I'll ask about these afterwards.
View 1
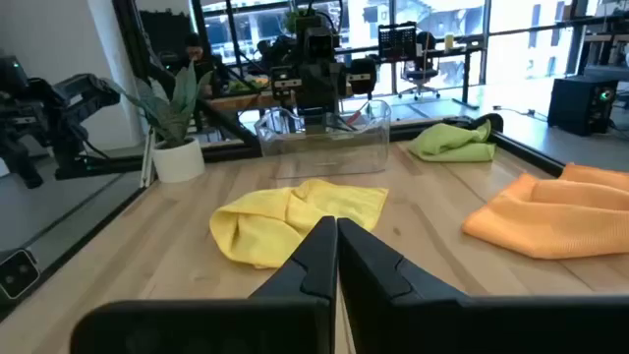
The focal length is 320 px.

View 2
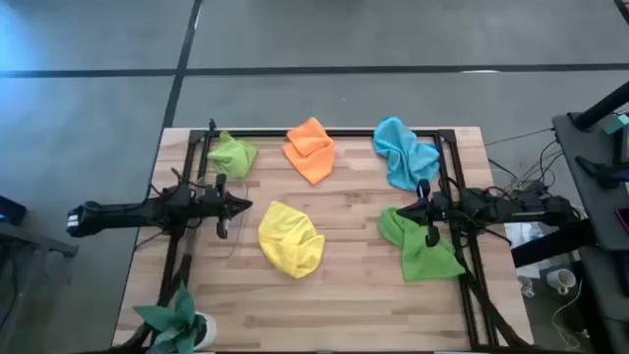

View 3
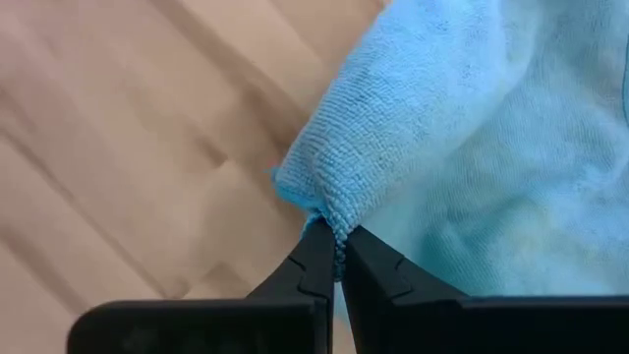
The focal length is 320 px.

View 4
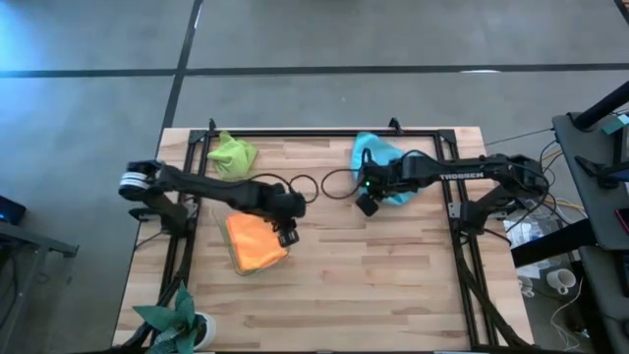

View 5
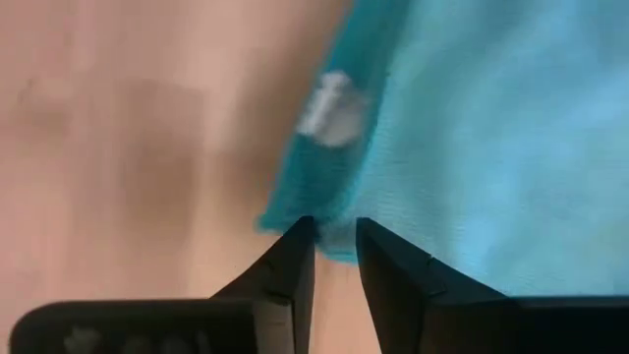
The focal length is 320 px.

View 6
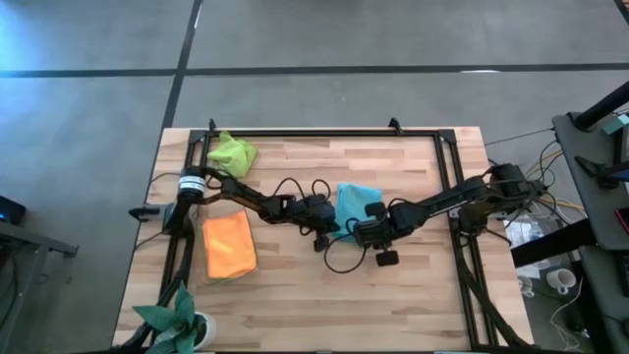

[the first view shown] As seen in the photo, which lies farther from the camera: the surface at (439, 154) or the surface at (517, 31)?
The surface at (517, 31) sits farther back.
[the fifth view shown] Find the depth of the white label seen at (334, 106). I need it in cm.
11.0 centimetres from the camera.
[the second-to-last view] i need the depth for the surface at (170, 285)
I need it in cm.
Approximately 12.2 centimetres.
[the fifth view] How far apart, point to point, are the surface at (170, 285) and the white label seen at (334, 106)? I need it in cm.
Estimated: 9.1 centimetres.
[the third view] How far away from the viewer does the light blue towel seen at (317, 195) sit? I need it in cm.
Roughly 11.2 centimetres.
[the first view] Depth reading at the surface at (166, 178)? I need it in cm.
Estimated at 66.2 centimetres.
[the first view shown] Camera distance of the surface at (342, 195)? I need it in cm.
Approximately 51.2 centimetres.
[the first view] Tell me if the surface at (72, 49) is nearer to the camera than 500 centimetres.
Yes.
